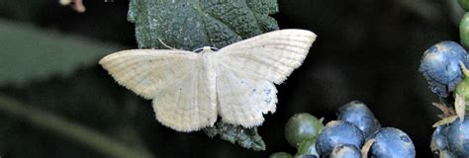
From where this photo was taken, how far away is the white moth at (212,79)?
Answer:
20.9 centimeters.
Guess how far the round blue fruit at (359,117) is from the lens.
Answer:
21.2 centimeters.
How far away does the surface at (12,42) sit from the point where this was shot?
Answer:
23.8 centimeters.
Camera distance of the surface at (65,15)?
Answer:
24.2 centimeters.
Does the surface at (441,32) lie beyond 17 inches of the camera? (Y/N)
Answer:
N.
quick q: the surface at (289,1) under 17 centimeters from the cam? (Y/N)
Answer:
N.
